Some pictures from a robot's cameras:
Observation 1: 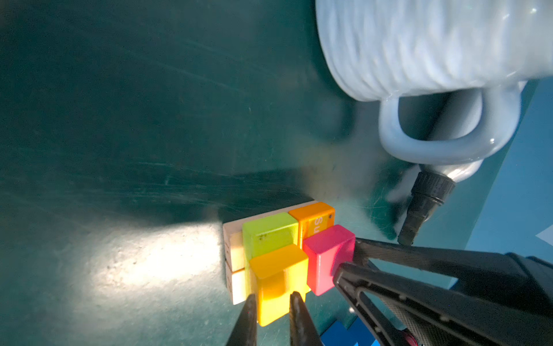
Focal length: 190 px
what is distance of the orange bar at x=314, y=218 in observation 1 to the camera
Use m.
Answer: 0.121 meters.
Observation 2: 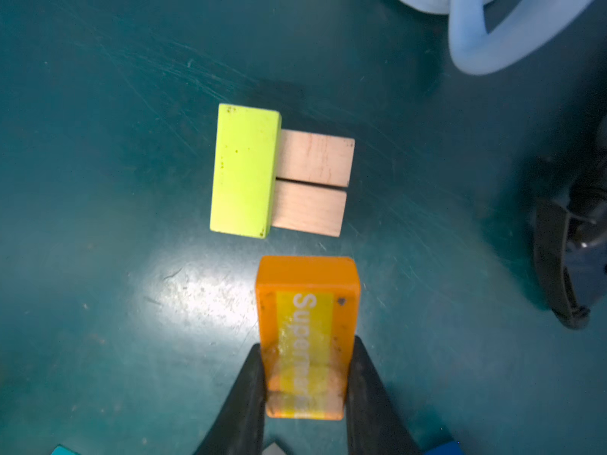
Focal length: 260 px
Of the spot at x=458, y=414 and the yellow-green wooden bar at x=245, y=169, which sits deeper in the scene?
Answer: The spot at x=458, y=414.
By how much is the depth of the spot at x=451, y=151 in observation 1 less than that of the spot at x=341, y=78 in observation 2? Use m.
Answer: 0.036 meters.
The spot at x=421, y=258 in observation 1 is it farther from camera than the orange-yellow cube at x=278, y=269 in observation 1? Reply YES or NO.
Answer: YES.
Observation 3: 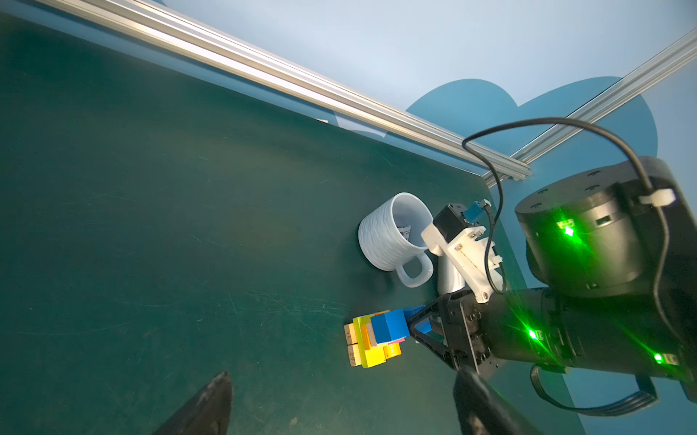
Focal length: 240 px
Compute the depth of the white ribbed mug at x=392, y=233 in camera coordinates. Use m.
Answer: 0.352 meters.
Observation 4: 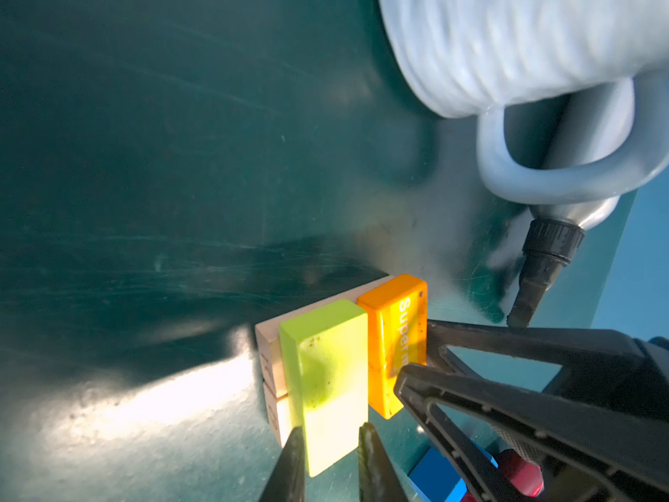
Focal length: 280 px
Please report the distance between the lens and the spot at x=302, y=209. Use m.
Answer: 0.109 meters.
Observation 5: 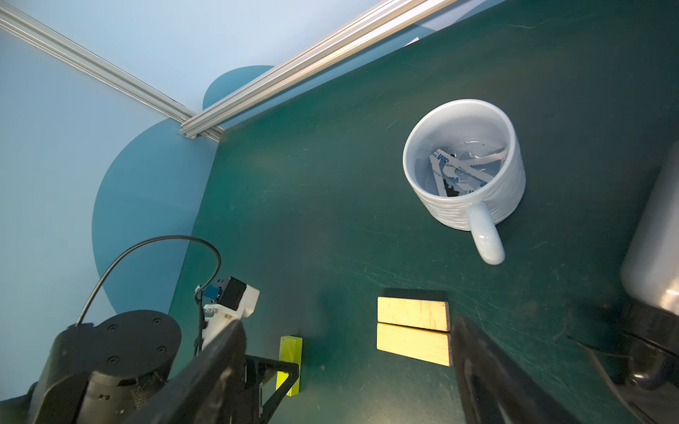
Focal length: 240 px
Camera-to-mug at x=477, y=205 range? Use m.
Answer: 0.191 meters.
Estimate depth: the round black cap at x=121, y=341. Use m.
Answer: 0.169 meters.
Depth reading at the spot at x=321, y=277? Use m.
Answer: 0.351 meters.
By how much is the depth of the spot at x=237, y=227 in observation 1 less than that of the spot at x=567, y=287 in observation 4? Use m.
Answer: 0.207 meters.
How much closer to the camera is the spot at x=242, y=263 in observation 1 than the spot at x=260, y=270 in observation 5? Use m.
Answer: 0.314 meters.
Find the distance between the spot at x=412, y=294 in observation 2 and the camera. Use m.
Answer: 0.171 meters.
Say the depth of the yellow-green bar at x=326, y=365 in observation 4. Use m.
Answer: 0.095 meters.
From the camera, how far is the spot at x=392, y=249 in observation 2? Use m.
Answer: 0.164 meters.
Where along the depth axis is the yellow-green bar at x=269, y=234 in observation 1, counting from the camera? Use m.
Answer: 0.104 meters.
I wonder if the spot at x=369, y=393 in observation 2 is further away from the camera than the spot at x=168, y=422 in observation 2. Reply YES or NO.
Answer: NO.
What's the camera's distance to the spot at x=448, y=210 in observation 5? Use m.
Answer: 0.215 meters.
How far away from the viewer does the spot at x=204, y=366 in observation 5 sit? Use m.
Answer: 0.070 meters.
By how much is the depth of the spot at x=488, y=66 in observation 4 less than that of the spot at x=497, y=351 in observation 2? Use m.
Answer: 0.082 meters.
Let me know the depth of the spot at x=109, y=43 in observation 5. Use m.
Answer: 0.500 meters.
